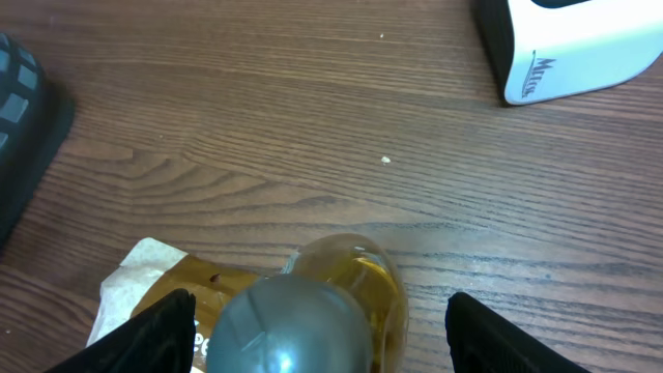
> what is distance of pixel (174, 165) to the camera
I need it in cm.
27.7 cm or so.
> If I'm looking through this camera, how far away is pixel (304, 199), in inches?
About 9.6 in from the camera.
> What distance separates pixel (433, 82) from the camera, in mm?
Somewhere near 252 mm.
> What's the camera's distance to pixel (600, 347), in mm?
That's 181 mm.
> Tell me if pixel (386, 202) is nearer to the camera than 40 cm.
yes
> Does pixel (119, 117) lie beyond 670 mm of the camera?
no
